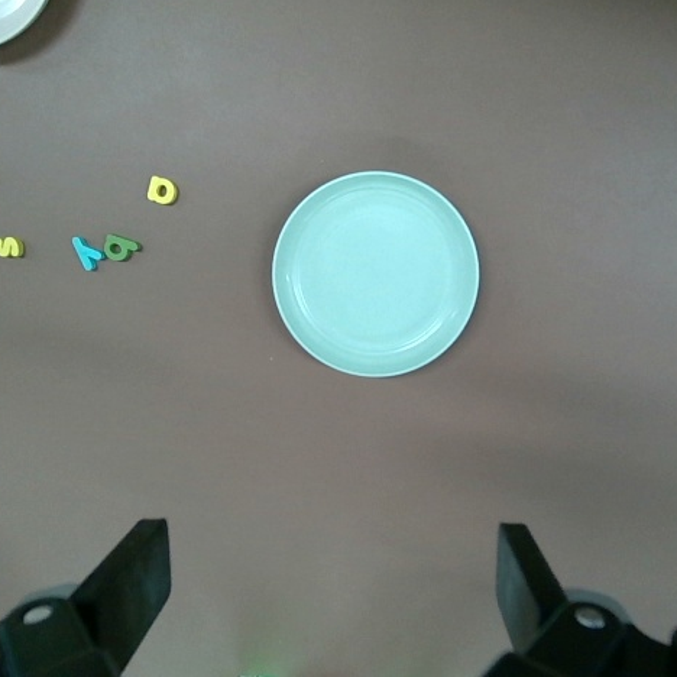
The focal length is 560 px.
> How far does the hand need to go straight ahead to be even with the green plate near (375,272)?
41 cm.
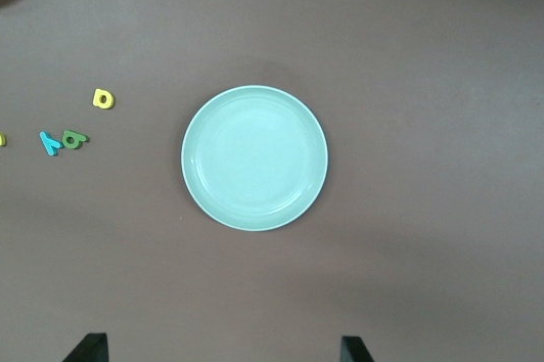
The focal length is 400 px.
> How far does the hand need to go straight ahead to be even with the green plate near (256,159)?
40 cm.
